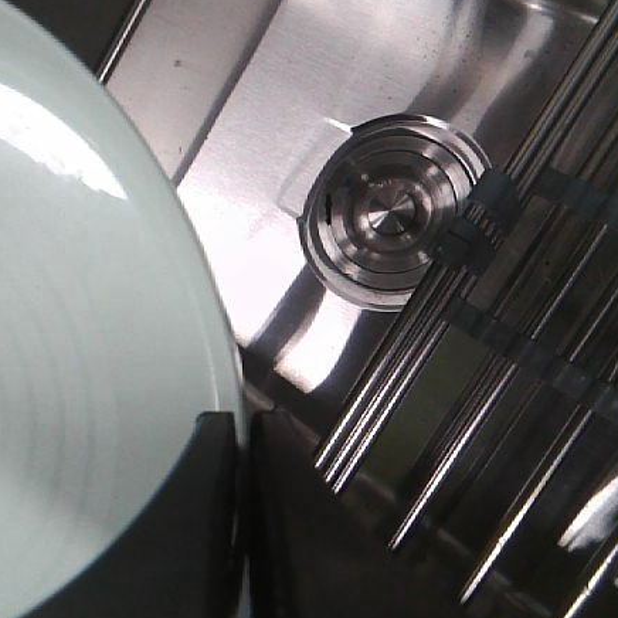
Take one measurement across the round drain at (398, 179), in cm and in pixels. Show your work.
Actual size: about 13.6 cm
Edges: (332, 290), (434, 120)
Apparent size = sqrt((434 - 332)^2 + (290 - 120)^2) = 198 px
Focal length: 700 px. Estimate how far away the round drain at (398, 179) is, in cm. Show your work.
Depth = focal length * actual size / apparent size = 700 * 13.6 / 198 = 48.1 cm
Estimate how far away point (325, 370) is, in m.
0.494
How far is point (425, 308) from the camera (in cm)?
28.6
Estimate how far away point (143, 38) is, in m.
0.587
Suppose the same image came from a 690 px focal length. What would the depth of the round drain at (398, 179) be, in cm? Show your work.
Depth = focal length * actual size / apparent size = 690 * 13.6 / 198 = 47.4 cm
